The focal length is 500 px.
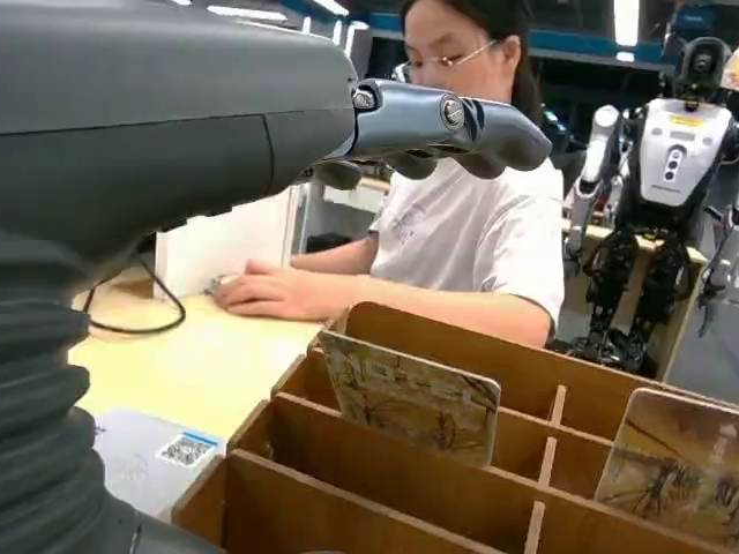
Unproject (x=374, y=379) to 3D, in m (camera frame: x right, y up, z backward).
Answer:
(0.002, -0.031, -0.151)

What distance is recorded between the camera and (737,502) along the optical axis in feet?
0.426

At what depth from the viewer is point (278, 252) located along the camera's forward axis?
621 millimetres

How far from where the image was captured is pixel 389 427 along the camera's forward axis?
16.4 centimetres

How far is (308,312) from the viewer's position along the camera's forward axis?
1.712 ft

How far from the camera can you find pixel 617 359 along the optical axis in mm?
1814

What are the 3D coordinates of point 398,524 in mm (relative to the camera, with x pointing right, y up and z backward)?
(9, -72, -142)

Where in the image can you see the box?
(390, 485)

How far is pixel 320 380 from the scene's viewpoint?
0.202m

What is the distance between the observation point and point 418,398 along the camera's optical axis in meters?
0.149

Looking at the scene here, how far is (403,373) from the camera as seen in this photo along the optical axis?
145 millimetres

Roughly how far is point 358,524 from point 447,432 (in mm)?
38

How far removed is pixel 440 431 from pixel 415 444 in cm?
1.2
